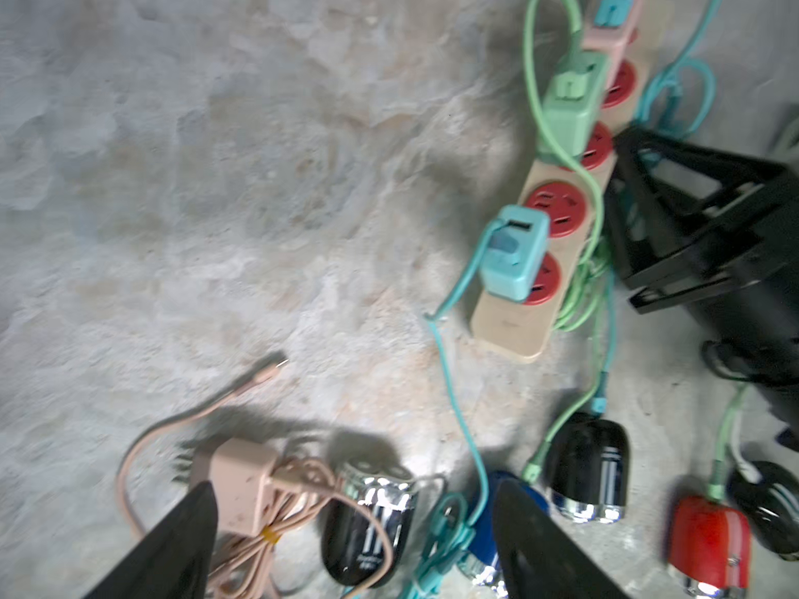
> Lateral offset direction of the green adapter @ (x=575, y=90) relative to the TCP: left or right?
Right
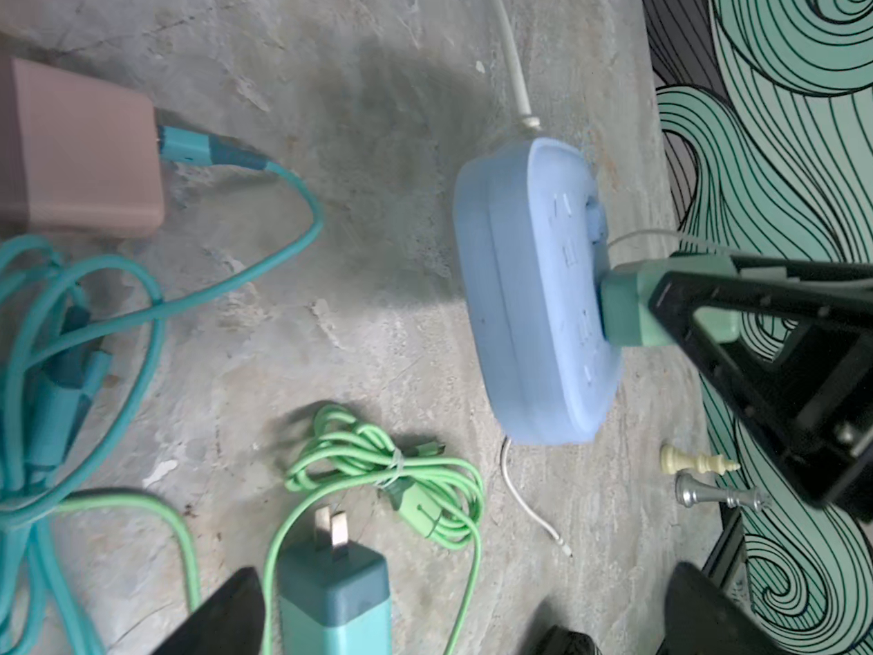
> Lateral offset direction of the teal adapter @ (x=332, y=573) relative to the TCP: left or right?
Left
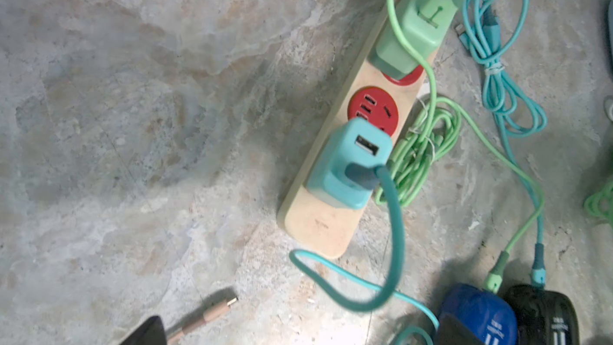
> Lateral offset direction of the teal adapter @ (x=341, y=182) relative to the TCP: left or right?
Right
